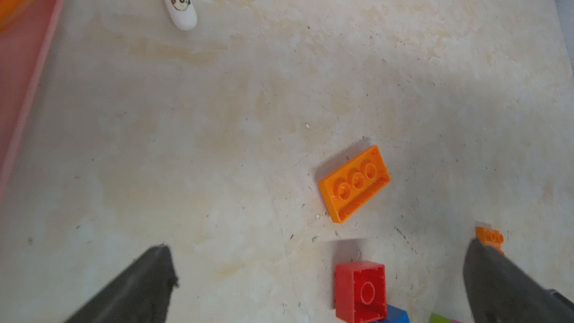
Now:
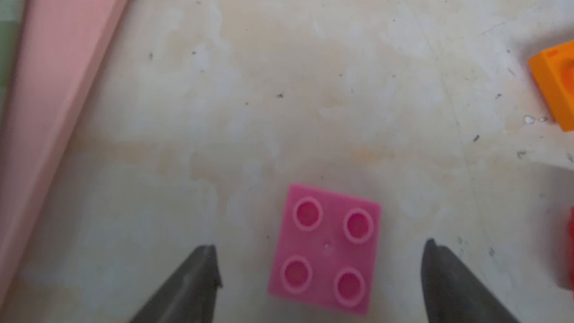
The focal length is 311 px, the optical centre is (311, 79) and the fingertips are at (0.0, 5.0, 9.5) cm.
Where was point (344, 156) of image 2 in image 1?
[212, 276]
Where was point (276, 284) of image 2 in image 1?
out of view
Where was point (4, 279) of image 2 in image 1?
out of view
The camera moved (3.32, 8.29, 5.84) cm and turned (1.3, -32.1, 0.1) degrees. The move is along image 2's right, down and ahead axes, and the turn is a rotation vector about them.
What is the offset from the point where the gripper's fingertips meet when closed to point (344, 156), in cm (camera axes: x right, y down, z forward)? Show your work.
Same point in image 1: (212, 276)
Lens distortion: small, but non-square pixels can throw off triangulation
Depth by eye ≈ 12.2 cm
Right of the camera ≈ 1.3 cm
Down from the camera ≈ 2.8 cm
From the fingertips = (right, down, depth) − fingertips = (1.3, 2.8, 12.2) − (0.0, 5.0, 9.5) = (1.3, -2.2, 2.7) cm
Would the fingertips close on that exact spot? no
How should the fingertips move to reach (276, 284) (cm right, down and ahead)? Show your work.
Same point in image 1: out of view, so can't triangulate
Depth by eye ≈ 9.7 cm
Right of the camera ≈ -1.1 cm
Down from the camera ≈ 6.0 cm
From the fingertips = (right, down, depth) − fingertips = (-1.1, 6.0, 9.7) − (0.0, 5.0, 9.5) = (-1.1, 1.0, 0.2) cm
Would the fingertips close on that exact spot? yes
